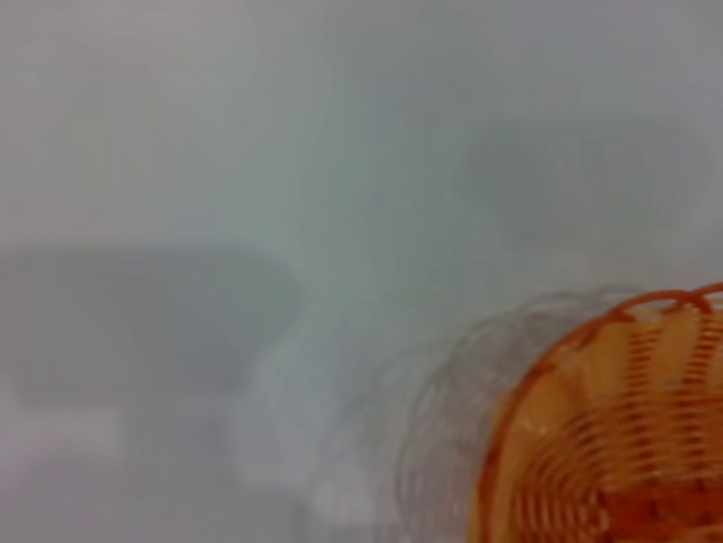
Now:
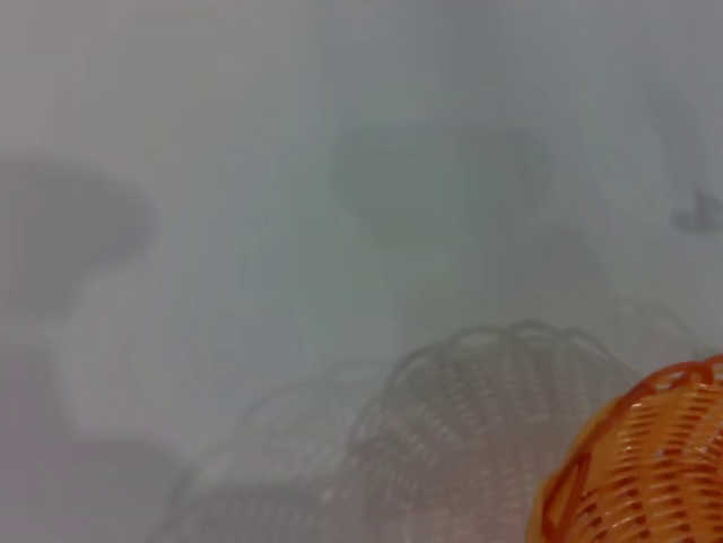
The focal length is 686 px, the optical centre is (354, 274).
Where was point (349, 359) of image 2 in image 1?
[660, 224]
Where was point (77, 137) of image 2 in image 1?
[423, 75]
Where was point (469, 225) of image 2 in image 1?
out of view
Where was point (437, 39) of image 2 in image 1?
out of view
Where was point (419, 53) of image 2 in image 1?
out of view
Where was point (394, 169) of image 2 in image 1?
[664, 64]
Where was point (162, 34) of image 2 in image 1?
out of view
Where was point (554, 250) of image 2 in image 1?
out of view
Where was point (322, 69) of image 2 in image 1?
out of view
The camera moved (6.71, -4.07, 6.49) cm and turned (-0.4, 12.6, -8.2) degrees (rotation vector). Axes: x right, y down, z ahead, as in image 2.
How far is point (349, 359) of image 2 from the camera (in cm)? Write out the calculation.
In image 1: (660, 224)
Lens distortion: small
Corrected for the turn = (660, 224) rotated by (0.4, -12.6, 8.2) degrees = (497, 254)
Disparity in x = 497 - 349 = 148 px
Pixels from centre = 497 - 354 = 143 px
Depth = (focal length * move right - pixels from centre * move ahead) / disparity = (686 * 6.71 - 143 * 6.49) / 148 = (4603.06 - 928.07) / 148 = 3674.99 / 148 = 24.8 cm
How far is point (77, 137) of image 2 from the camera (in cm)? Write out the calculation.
In image 1: (423, 75)
Lens distortion: small
Corrected for the turn = (423, 75) rotated by (0.4, -12.6, 8.2) degrees = (300, 71)
Disparity in x = 300 - 77 = 223 px
Pixels from centre = 300 - 354 = -54 px
Depth = (focal length * move right - pixels from centre * move ahead) / disparity = (686 * 6.71 - (-54) * 6.49) / 223 = (4603.06 - (-350.46)) / 223 = 4953.52 / 223 = 22.2 cm
